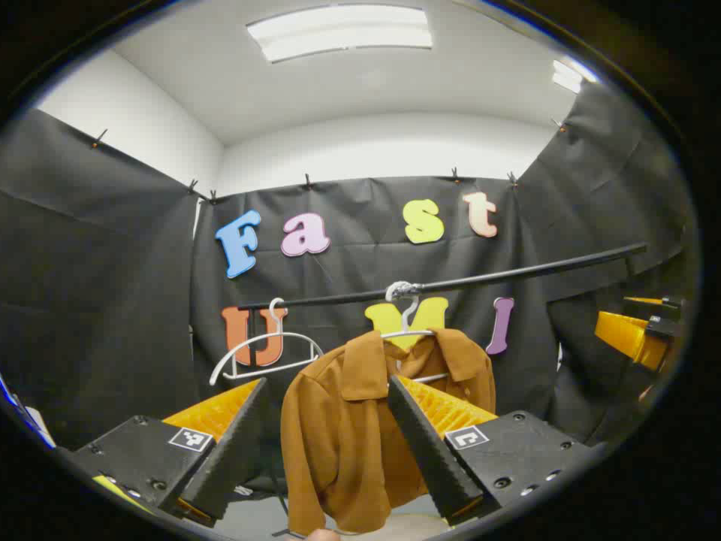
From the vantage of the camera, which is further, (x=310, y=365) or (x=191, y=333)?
(x=191, y=333)

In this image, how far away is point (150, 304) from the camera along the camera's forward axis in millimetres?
675

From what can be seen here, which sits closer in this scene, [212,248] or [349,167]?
[212,248]

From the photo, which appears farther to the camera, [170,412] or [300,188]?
[300,188]

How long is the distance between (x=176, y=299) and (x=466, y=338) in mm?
1069

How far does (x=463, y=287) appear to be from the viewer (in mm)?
330

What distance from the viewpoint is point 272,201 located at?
3.584 ft

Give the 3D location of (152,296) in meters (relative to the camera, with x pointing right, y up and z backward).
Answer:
(-0.830, -0.115, -0.691)

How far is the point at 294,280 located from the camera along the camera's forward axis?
0.962 metres

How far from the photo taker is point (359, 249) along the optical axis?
987 millimetres

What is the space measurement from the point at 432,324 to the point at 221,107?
8.642 ft

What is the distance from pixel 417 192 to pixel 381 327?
0.694 meters

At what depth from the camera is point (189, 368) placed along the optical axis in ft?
2.475

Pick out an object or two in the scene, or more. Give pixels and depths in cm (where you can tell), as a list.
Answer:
- white hanger [405,315]
- black rail [527,272]: 28.1 cm

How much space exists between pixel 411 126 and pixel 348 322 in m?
1.968

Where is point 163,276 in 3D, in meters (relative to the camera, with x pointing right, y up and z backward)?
(-0.829, -0.022, -0.767)

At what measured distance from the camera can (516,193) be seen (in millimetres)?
965

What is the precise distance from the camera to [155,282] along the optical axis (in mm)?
724
